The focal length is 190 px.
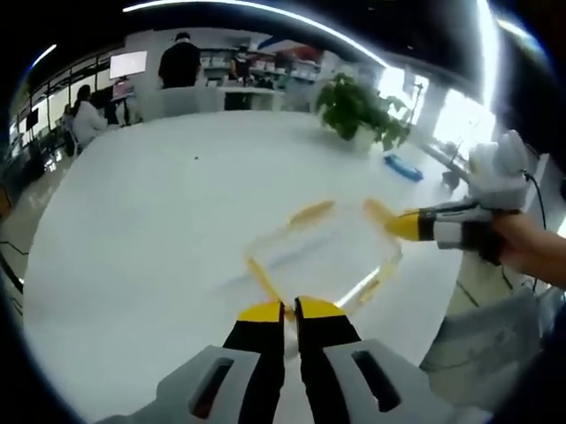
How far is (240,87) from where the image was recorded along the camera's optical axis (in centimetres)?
244.8

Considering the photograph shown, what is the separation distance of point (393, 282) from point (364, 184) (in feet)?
0.976

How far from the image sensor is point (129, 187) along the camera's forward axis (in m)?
0.289

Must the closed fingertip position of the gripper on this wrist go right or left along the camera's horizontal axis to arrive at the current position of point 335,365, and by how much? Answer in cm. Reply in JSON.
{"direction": "right", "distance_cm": 1.9}

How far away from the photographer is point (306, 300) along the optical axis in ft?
0.336

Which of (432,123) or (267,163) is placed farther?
(432,123)

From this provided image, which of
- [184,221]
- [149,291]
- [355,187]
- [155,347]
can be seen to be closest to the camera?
[155,347]

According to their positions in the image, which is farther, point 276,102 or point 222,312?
point 276,102

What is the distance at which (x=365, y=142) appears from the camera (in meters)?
0.617

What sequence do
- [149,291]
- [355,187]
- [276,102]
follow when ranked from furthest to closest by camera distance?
[276,102] > [355,187] > [149,291]

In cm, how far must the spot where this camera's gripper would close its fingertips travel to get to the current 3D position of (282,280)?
10.1

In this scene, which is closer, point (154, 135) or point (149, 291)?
point (149, 291)

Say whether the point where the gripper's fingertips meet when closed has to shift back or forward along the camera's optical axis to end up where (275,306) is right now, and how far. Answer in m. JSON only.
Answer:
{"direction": "back", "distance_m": 0.030}

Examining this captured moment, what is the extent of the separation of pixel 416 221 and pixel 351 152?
21.86 inches

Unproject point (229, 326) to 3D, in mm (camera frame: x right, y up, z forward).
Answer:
(-61, -119, 163)

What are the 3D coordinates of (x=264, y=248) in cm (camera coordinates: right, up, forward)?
(-3.2, -4.9, 25.3)

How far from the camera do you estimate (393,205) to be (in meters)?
0.419

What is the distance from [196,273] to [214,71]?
4289 millimetres

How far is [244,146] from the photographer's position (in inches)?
20.39

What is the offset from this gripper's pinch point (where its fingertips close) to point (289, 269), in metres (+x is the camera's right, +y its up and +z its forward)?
(0.004, -0.023, 0.110)

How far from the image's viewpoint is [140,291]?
158 mm

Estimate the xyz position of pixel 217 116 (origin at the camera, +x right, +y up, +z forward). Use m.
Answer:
(-0.355, 0.482, 0.797)

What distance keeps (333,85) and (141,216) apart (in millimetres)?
719

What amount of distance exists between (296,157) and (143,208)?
0.404 metres

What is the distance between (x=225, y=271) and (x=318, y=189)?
264 millimetres

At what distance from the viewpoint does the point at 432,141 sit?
3154mm

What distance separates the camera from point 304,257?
0.831ft
